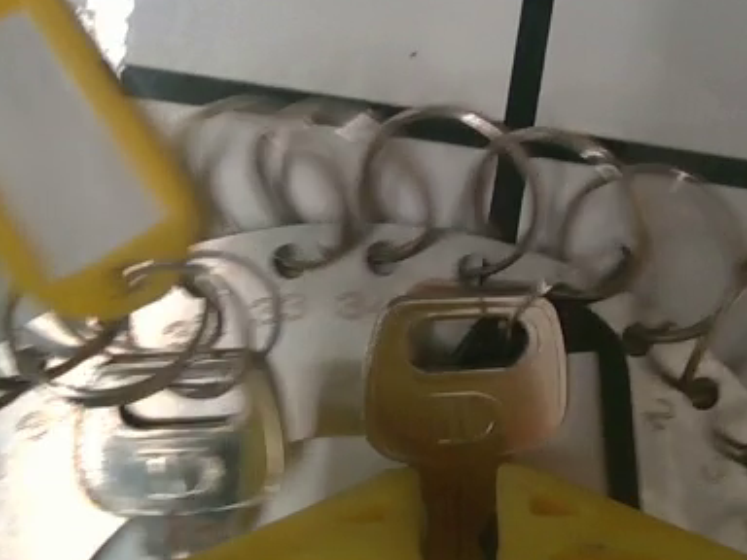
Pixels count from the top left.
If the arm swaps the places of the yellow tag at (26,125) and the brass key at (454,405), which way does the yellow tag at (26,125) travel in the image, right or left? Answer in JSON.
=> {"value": "right"}
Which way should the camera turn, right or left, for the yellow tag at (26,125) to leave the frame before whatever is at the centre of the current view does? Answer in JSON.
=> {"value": "right"}
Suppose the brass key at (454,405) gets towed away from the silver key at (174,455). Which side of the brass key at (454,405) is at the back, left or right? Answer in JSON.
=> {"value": "left"}
